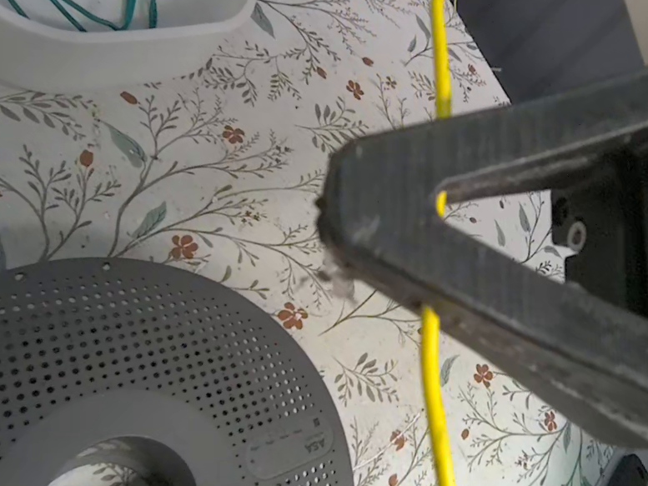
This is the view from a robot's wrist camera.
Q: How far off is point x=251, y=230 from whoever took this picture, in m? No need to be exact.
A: Close to 0.39 m.
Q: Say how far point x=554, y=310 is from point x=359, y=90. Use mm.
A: The distance is about 439 mm.
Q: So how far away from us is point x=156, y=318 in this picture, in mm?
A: I'd estimate 271 mm.
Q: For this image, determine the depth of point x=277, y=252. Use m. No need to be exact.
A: 0.39 m, roughly.
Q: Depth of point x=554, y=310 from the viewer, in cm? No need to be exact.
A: I'd estimate 8 cm.
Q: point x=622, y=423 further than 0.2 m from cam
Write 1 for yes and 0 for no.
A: 0
